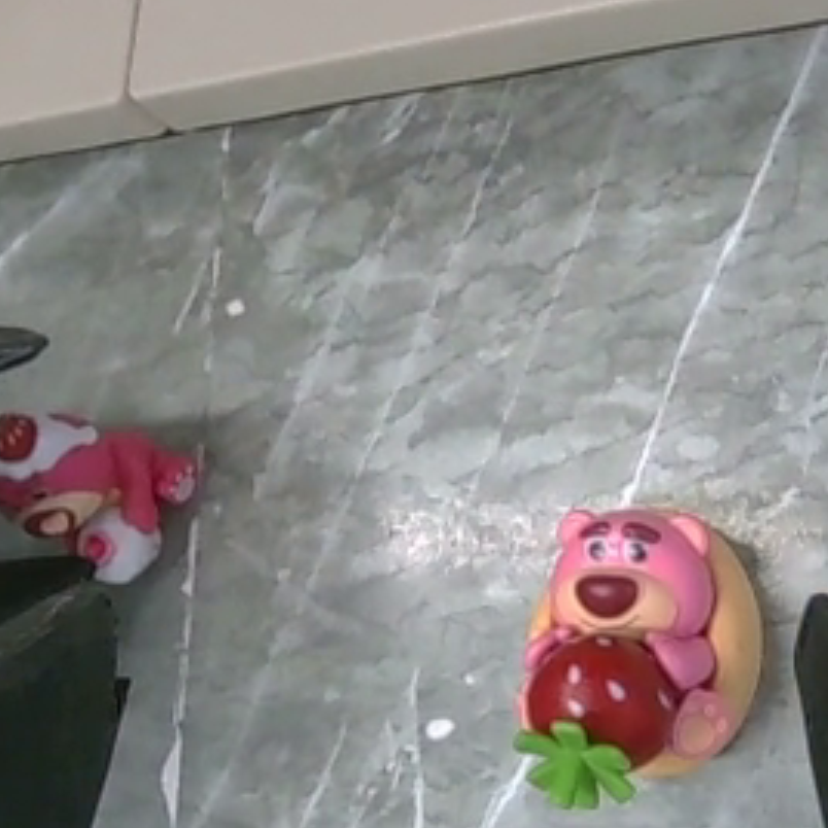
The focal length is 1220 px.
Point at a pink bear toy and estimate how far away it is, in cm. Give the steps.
Pixel: (75, 483)
Edges: (45, 538), (107, 431)
Size in the image = √((107 - 45)² + (538 - 431)²) = 124 px
True size ≈ 3.4 cm
Depth = focal length · true size / size in the image = 1220 · 3.4 / 124 = 33.5 cm
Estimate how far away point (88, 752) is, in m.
0.138
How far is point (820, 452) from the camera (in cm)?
28.8
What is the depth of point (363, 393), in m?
0.344
